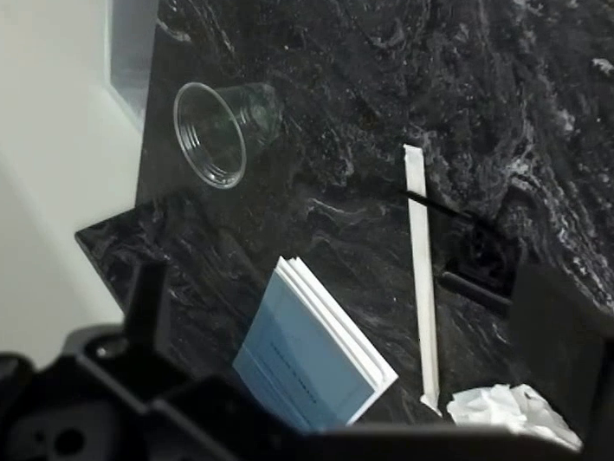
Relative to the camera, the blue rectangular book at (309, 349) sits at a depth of 70.0 cm.
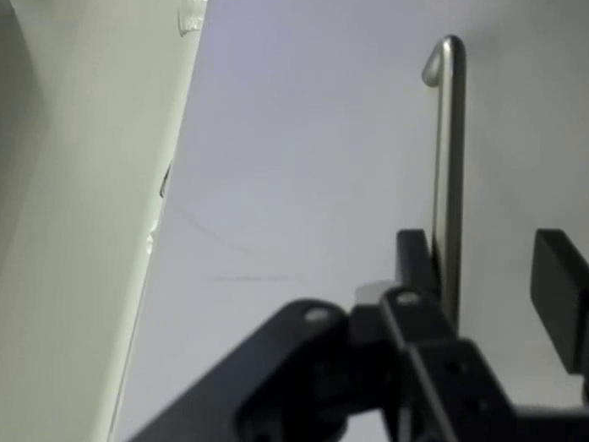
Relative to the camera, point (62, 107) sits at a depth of 115.5 cm.
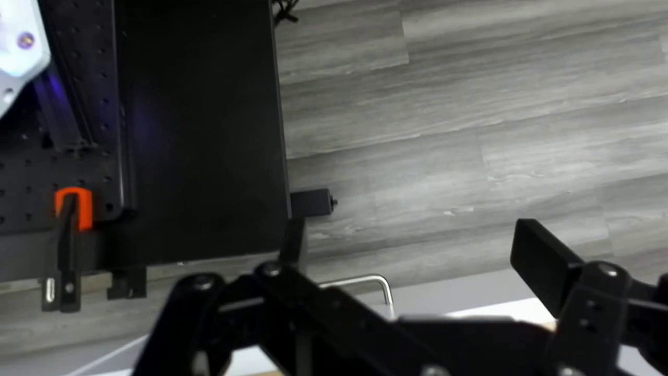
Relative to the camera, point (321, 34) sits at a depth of 124.0 cm.
